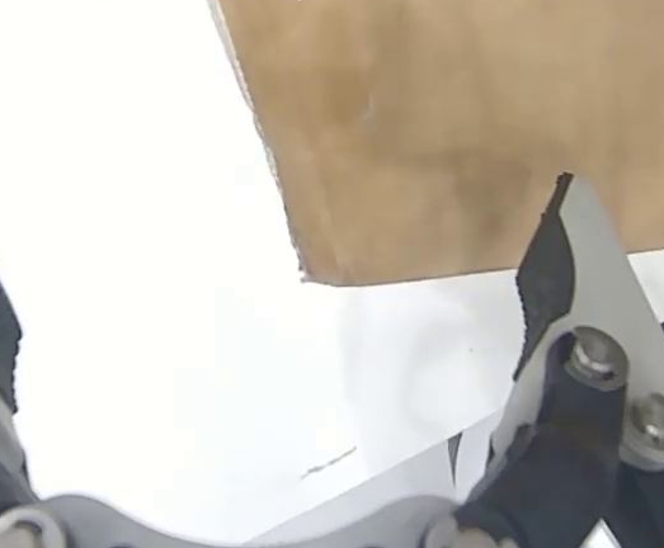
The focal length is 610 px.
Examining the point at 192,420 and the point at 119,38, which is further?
the point at 192,420

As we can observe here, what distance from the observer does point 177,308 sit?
34.9 centimetres

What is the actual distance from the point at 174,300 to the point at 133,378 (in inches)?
2.19

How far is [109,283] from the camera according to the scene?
1.149 feet

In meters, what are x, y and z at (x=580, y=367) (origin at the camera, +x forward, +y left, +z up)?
(0.091, -0.034, -0.012)

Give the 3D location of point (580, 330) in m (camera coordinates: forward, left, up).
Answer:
(0.096, -0.036, -0.008)

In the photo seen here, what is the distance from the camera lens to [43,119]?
331mm

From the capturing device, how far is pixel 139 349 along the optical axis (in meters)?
0.358

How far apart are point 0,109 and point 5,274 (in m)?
0.102

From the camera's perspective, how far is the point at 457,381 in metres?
0.339

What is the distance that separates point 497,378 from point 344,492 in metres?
0.105

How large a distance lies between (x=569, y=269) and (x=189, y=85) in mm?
260

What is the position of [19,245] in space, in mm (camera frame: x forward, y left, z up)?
(352, 189, 15)

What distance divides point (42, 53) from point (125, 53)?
0.054 meters

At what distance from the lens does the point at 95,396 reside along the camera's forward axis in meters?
0.368

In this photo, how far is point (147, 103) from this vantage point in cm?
32.1

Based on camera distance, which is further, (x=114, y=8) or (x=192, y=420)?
(x=192, y=420)

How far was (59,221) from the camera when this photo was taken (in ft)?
1.131

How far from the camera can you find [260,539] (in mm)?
375
